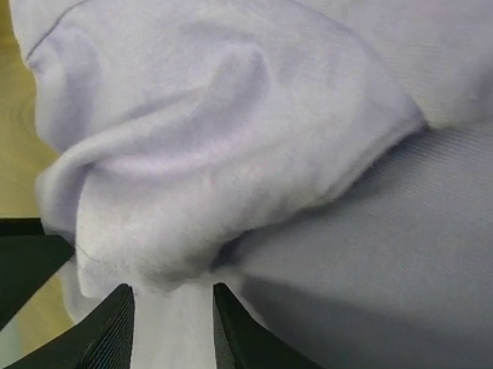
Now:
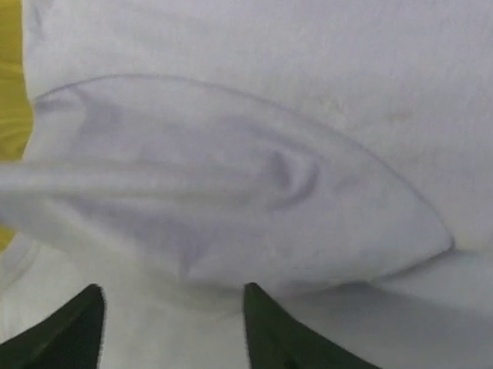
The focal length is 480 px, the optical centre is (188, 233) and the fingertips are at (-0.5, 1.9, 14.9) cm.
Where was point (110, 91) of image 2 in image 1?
[75, 26]
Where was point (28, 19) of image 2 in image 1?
out of view
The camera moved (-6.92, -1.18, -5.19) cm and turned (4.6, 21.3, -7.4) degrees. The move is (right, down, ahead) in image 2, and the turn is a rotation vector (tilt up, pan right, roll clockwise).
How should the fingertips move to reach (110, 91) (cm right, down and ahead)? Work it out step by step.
In image 1: (75, 26)
Lens distortion: small
Corrected for the turn = (75, 26) rotated by (-4.6, -21.3, 7.4) degrees = (-102, 14)
Parallax in x = -102 - 110 = -212 px
Pixels from centre = -102 - 188 = -290 px
Depth = (focal length * move right - pixels from centre * move ahead) / parallax = (480 * (-6.92) - (-290) * (-5.19)) / (-212) = (-3321.6 - 1505.1) / (-212) = -4826.7 / (-212) = 22.8 cm
Right of the camera = (x - centre x) * depth / focal length = (110 - 188) * 22.8 / 480 = -3.7 cm
Down from the camera = (y - centre y) * depth / focal length = (91 - 233) * 22.8 / 480 = -6.7 cm
From the fingertips = (right, down, depth) - fingertips = (-3.7, -6.7, 22.8) - (-0.5, 1.9, 14.9) = (-3.2, -8.6, 7.9) cm
Between the fingers? no
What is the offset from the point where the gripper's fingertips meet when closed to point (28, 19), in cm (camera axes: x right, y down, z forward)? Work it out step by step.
In image 1: out of view, so can't triangulate
Estimated depth ≈ 25.3 cm
Right of the camera = (x - centre x) * depth / focal length = (28 - 188) * 25.3 / 480 = -8.4 cm
Down from the camera = (y - centre y) * depth / focal length = (19 - 233) * 25.3 / 480 = -11.3 cm
From the fingertips = (right, down, depth) - fingertips = (-8.4, -11.3, 25.3) - (-0.5, 1.9, 14.9) = (-7.9, -13.2, 10.4) cm
Between the fingers? no
